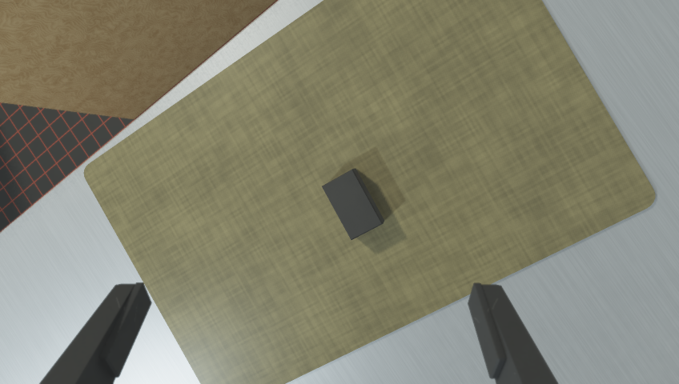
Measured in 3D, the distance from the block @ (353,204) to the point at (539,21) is 20.4cm.
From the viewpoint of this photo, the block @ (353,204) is 34.7cm away.
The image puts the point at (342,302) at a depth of 37.5cm.
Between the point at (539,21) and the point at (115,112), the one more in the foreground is the point at (539,21).
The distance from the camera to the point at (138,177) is 40.3cm.
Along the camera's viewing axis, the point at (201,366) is 40.8cm out.
